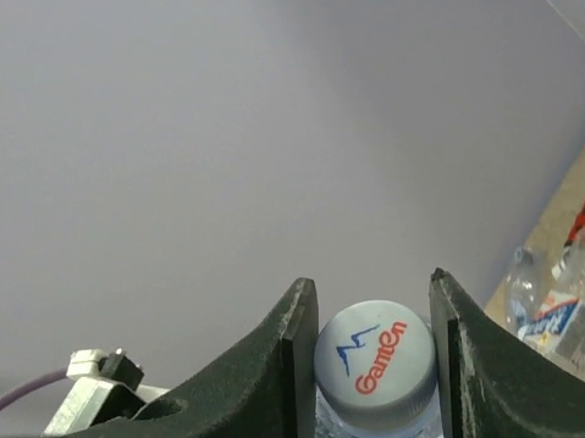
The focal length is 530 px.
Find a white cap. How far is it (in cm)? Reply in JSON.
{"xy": [376, 347], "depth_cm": 12.6}
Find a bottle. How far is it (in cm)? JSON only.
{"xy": [376, 404], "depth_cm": 12.0}
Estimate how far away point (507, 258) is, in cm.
91.1
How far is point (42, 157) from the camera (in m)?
0.67
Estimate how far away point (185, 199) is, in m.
0.74
